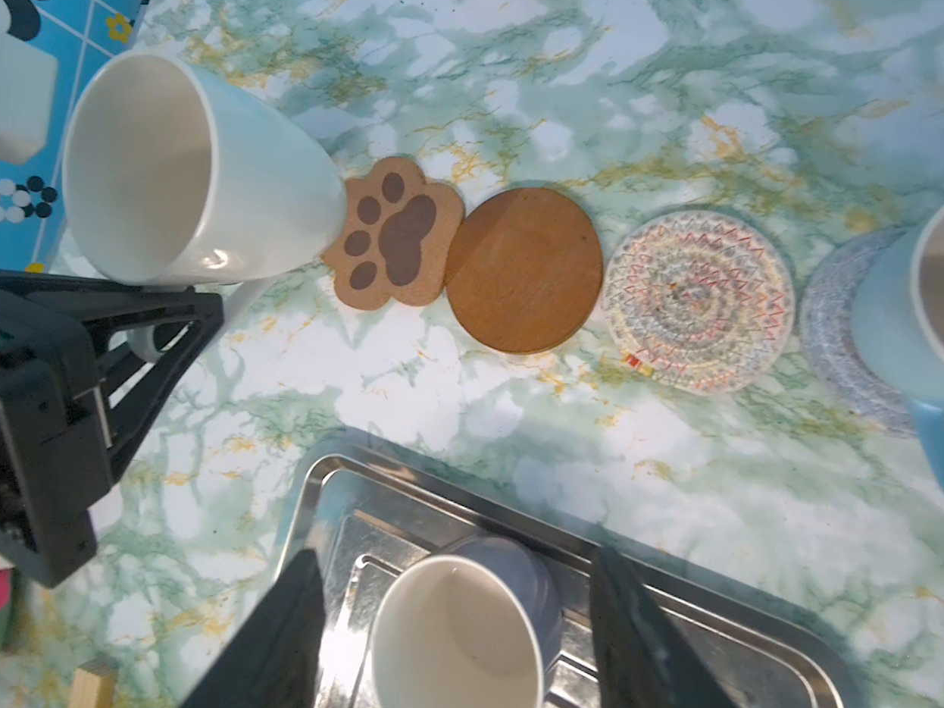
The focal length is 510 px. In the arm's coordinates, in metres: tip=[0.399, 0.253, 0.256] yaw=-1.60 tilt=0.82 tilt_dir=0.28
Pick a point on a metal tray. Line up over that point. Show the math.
Metal tray: at (375, 514)
Going straight down, the gripper lands at: (564, 496)
Error right in the picture ≈ -0.130 m
Error up in the picture ≈ -0.015 m
Picture right, in the arm's axes = (cos(yaw), sin(yaw)) = (cos(-1.60), sin(-1.60)) = (-0.029, -1.000)
Picture up, in the arm's axes = (-sin(yaw), cos(yaw)) = (1.000, -0.029)
Move = error right · picture right + error up · picture up = -0.130 · (-0.029, -1.000) + (-0.015) · (1.000, -0.029) = (-0.011, 0.130) m
Goal = tip + move = (0.399, 0.253) + (-0.011, 0.130) = (0.388, 0.383) m
Length of the move = √((-0.011)² + 0.130²) = 0.130 m
Lined up to begin with (within 0.02 m)? 0.130 ≥ 0.02, so no
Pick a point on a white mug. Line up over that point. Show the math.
White mug: at (466, 624)
Going straight down, the gripper lands at: (564, 496)
Error right in the picture ≈ -0.064 m
Error up in the picture ≈ -0.071 m
Picture right, in the arm's axes = (cos(yaw), sin(yaw)) = (cos(-1.60), sin(-1.60)) = (-0.029, -1.000)
Picture up, in the arm's axes = (-sin(yaw), cos(yaw)) = (1.000, -0.029)
Move = error right · picture right + error up · picture up = -0.064 · (-0.029, -1.000) + (-0.071) · (1.000, -0.029) = (-0.069, 0.066) m
Goal = tip + move = (0.399, 0.253) + (-0.069, 0.066) = (0.330, 0.319) m
Length of the move = √((-0.069)² + 0.066²) = 0.095 m
Lined up to begin with (within 0.02 m)? 0.095 ≥ 0.02, so no
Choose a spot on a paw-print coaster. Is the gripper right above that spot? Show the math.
Paw-print coaster: at (385, 258)
Going straight down, the gripper lands at: (564, 496)
Error right in the picture ≈ -0.124 m
Error up in the picture ≈ 0.157 m
Picture right, in the arm's axes = (cos(yaw), sin(yaw)) = (cos(-1.60), sin(-1.60)) = (-0.029, -1.000)
Picture up, in the arm's axes = (-sin(yaw), cos(yaw)) = (1.000, -0.029)
Move = error right · picture right + error up · picture up = -0.124 · (-0.029, -1.000) + 0.157 · (1.000, -0.029) = (0.161, 0.119) m
Goal = tip + move = (0.399, 0.253) + (0.161, 0.119) = (0.560, 0.372) m
Length of the move = √(0.161² + 0.119²) = 0.200 m
Lined up (within 0.02 m)? 0.200 ≥ 0.02, so no
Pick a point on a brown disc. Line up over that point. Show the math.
Brown disc: at (526, 261)
Going straight down, the gripper lands at: (564, 496)
Error right in the picture ≈ -0.015 m
Error up in the picture ≈ 0.141 m
Picture right, in the arm's axes = (cos(yaw), sin(yaw)) = (cos(-1.60), sin(-1.60)) = (-0.029, -1.000)
Picture up, in the arm's axes = (-sin(yaw), cos(yaw)) = (1.000, -0.029)
Move = error right · picture right + error up · picture up = -0.015 · (-0.029, -1.000) + 0.141 · (1.000, -0.029) = (0.141, 0.011) m
Goal = tip + move = (0.399, 0.253) + (0.141, 0.011) = (0.540, 0.264) m
Length of the move = √(0.141² + 0.011²) = 0.141 m
Lined up to begin with (within 0.02 m)? 0.141 ≥ 0.02, so no
